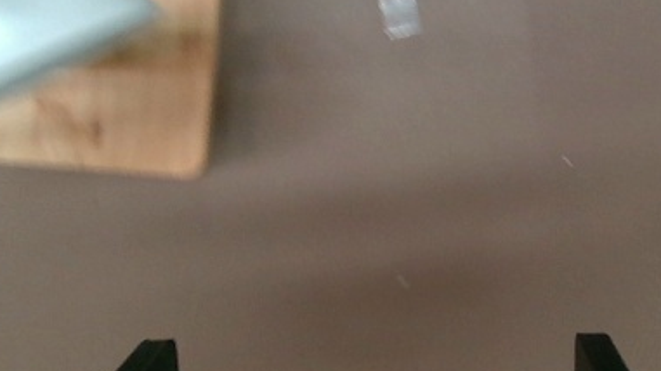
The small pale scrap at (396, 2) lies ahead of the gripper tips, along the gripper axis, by 33 cm.
